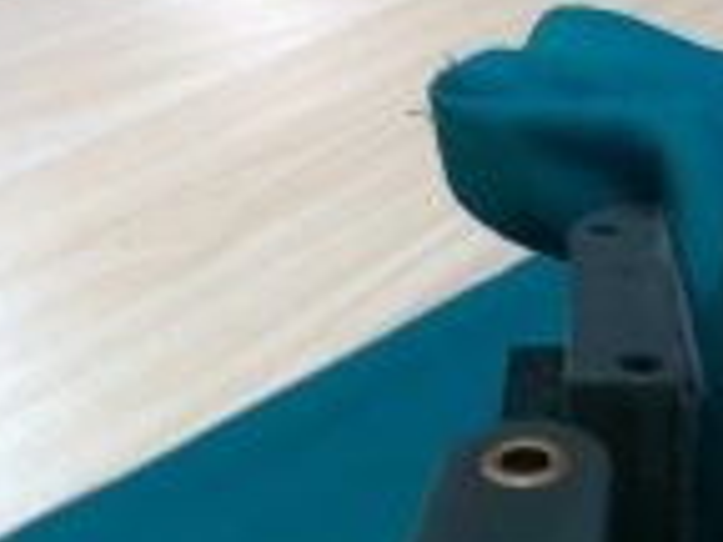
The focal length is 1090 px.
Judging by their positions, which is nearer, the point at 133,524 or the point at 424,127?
the point at 133,524

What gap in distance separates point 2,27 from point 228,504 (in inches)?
9.03

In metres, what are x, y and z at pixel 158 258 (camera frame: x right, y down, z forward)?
(-0.049, -0.004, 0.291)

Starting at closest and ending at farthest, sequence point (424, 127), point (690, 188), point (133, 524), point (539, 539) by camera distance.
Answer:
point (539, 539) → point (690, 188) → point (133, 524) → point (424, 127)

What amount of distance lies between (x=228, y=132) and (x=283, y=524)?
144 mm

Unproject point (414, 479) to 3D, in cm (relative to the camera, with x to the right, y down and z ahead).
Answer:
(1.2, 4.2, 22.4)

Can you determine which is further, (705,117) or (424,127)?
(424,127)

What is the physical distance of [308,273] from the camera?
0.28 meters

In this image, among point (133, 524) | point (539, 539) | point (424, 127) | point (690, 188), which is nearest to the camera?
point (539, 539)

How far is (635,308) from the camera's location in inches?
3.28

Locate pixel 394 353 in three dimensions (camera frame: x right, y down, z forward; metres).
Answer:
(0.008, 0.018, 0.249)

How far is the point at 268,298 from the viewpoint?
27.5 cm

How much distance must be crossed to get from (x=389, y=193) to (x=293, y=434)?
89 millimetres

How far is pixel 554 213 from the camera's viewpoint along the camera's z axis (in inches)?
4.84

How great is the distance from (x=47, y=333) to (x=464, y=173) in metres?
0.17

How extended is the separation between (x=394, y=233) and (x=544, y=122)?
17.3 centimetres

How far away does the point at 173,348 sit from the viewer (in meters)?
0.27

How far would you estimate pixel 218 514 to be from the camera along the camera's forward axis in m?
0.22

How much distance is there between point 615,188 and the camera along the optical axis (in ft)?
0.38

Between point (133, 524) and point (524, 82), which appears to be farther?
point (133, 524)

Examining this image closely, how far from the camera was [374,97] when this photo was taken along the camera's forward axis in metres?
0.34

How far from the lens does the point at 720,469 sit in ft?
0.29

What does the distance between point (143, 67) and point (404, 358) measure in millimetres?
164
